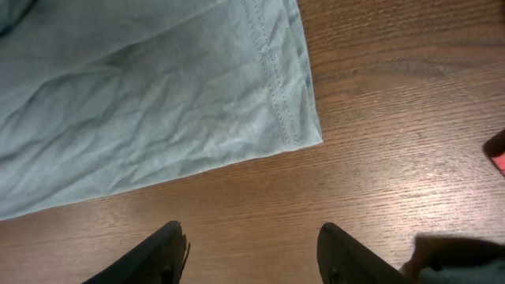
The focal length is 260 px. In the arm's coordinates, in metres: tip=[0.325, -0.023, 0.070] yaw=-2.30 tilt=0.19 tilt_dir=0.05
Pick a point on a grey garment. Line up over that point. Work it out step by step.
Grey garment: at (156, 91)
Going straight down, the gripper lands at: (266, 159)
Error right in the image ≈ -0.073 m
Error up in the image ≈ 0.042 m
Image right, in the arm's axes = (cos(yaw), sin(yaw)) = (cos(-2.30), sin(-2.30)) = (-0.666, -0.746)
Image up, in the arm's axes = (-sin(yaw), cos(yaw)) = (0.746, -0.666)
Move = error right * image right + error up * image up = -0.073 * (-0.666, -0.746) + 0.042 * (0.746, -0.666) = (0.080, 0.026) m
Goal = tip + move = (0.325, -0.023) + (0.080, 0.026) = (0.405, 0.003) m
Distance to move = sqrt(0.080^2 + 0.026^2) = 0.084 m
Lined up before the move (within 0.02 m)? 0.084 >= 0.02, so no
